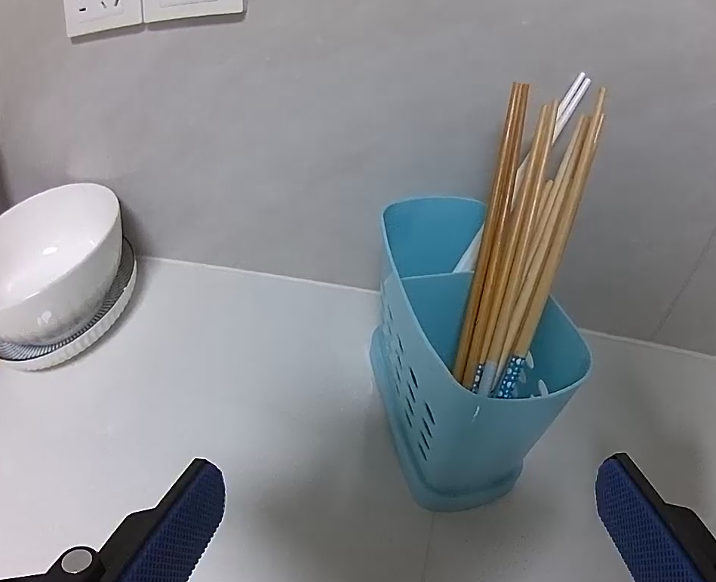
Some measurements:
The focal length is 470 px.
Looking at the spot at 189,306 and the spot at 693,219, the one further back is the spot at 189,306.
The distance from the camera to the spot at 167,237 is 43.0 cm.
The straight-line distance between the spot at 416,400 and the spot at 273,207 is 21.1 cm.
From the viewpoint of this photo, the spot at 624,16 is 22.0 cm away.
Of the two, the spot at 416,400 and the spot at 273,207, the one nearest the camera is the spot at 416,400.
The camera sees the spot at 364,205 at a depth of 36.3 cm.
